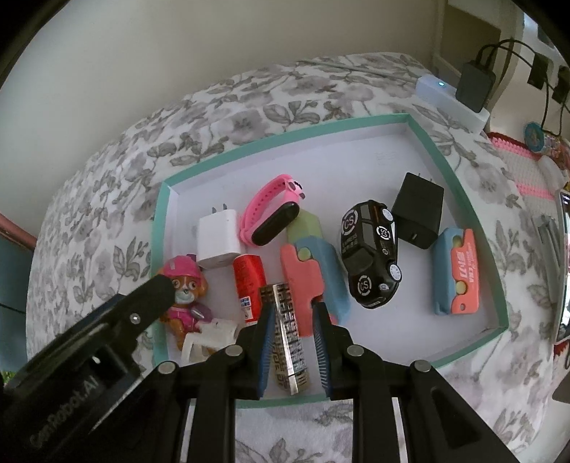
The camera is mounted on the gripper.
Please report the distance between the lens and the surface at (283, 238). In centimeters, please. 19.6 cm
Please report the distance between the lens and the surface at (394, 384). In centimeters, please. 5.6 cm
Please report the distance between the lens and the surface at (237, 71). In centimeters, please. 38.6 cm
